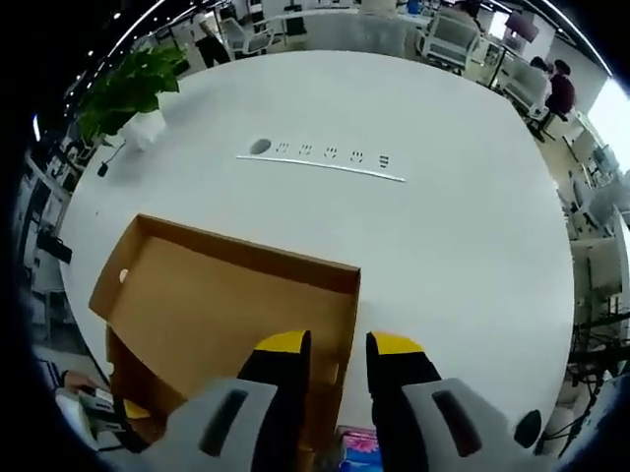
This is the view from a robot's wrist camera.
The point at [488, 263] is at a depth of 9.3 inches.
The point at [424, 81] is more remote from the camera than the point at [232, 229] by 6.1 inches.
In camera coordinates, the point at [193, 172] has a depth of 12.7 inches.
